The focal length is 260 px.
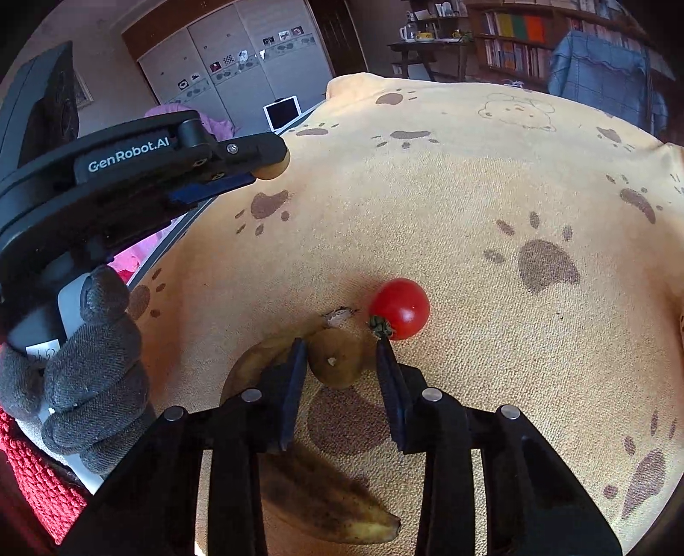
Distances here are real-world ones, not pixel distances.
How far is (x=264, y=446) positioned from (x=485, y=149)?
0.252 metres

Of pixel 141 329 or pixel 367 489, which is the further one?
pixel 141 329

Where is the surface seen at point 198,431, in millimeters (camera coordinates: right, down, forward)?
(-45, 48, 65)

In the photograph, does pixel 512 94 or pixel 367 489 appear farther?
pixel 512 94

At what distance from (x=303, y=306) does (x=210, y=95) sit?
385.2 cm

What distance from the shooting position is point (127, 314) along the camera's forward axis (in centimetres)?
9.2

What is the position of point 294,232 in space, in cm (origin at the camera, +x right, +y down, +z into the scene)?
(-3.4, -3.7, 19.8)

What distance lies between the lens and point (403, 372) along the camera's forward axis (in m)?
0.092

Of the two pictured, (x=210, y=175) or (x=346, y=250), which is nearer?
(x=210, y=175)

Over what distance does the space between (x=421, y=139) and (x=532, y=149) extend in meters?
0.110

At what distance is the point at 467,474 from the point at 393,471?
59mm

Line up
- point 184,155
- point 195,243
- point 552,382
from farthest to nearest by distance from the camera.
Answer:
point 195,243 → point 552,382 → point 184,155

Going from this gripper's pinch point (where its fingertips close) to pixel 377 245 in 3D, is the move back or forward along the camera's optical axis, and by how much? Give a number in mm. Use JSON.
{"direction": "forward", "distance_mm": 36}

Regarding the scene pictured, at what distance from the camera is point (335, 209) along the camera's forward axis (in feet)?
0.646

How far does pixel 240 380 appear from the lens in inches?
4.51

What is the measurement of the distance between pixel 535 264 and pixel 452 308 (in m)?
0.061

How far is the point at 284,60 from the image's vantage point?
245.7 centimetres

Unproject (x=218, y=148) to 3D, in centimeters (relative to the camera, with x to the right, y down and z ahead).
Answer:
(-4.8, -5.3, 8.8)

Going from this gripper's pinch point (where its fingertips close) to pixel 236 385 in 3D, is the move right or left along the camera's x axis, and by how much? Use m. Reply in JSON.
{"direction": "left", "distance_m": 0.050}

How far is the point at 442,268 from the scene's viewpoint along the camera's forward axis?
0.463ft

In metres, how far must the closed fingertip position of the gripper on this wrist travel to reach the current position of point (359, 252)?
0.067

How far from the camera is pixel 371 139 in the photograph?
242 mm

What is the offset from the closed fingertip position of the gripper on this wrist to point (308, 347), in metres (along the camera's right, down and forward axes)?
(-0.015, -0.006, -0.012)

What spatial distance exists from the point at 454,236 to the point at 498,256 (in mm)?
31

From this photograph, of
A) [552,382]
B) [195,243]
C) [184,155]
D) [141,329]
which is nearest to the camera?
[184,155]

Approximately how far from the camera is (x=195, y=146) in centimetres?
6.5

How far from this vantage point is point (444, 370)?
11.0 centimetres
